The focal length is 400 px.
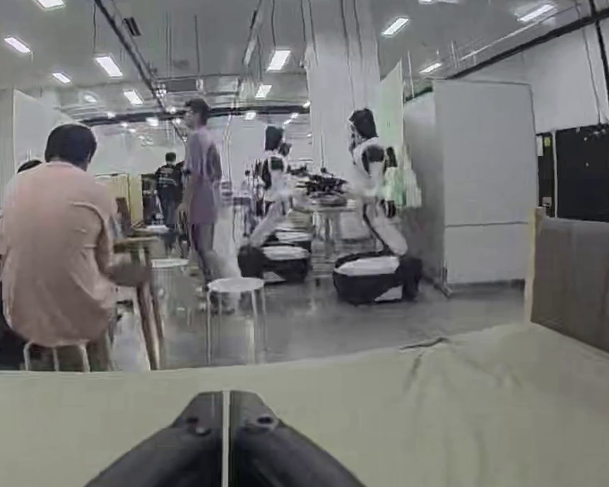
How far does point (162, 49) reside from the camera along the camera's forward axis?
766.2cm

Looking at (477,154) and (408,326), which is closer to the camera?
(408,326)

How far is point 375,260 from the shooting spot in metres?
3.24

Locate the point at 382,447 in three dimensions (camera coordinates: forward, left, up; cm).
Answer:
(70.0, -16.0, -38.0)

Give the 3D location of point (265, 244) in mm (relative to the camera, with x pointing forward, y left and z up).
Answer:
(4122, 400, -15)

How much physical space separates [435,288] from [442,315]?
783mm

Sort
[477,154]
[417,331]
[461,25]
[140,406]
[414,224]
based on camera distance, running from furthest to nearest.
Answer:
[461,25] → [414,224] → [477,154] → [417,331] → [140,406]

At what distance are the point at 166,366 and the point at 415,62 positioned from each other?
24.938 ft

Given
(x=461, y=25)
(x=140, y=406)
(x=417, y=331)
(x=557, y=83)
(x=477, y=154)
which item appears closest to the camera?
(x=140, y=406)

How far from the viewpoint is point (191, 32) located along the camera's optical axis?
744.0 cm

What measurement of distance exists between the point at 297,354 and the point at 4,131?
6.14 metres

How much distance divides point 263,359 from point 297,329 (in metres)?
0.53

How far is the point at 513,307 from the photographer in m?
2.84

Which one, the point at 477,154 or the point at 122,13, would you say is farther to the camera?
the point at 122,13

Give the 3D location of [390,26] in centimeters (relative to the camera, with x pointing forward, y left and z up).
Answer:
(696.2, -180.2, 408.4)

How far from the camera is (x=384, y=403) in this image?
0.86 meters

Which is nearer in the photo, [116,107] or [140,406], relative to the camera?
[140,406]

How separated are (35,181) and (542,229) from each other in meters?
1.74

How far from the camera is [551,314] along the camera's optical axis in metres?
1.18

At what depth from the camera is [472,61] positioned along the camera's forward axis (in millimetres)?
7734

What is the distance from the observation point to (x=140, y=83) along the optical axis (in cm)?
750.7

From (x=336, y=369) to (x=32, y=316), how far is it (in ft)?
3.33

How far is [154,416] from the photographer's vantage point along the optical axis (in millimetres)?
782
